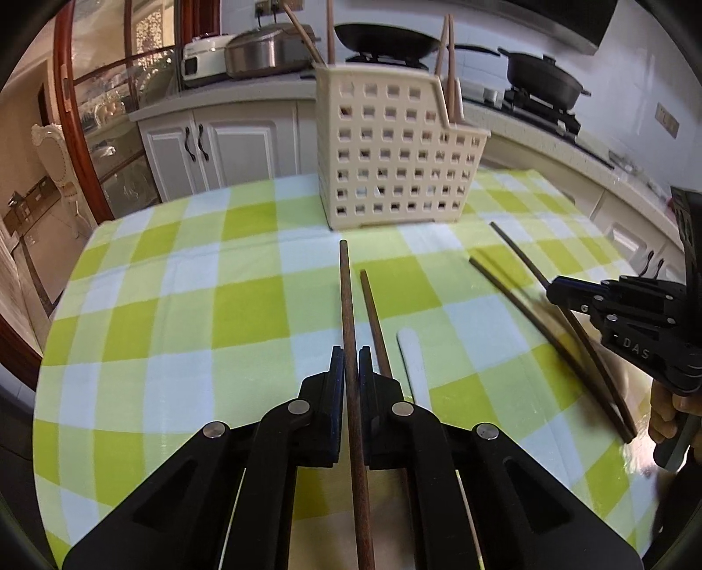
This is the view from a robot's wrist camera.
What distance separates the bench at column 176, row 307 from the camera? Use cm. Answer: About 18.1 cm.
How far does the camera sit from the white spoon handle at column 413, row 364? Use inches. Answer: 6.4 in or so.
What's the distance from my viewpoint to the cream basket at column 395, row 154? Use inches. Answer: Somewhere near 7.7 in.
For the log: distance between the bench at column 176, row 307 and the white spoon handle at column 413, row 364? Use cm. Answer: It comes to 18.2 cm.
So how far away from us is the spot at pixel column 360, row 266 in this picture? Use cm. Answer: Depth: 21.8 cm.
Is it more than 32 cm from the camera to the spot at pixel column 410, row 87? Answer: No.
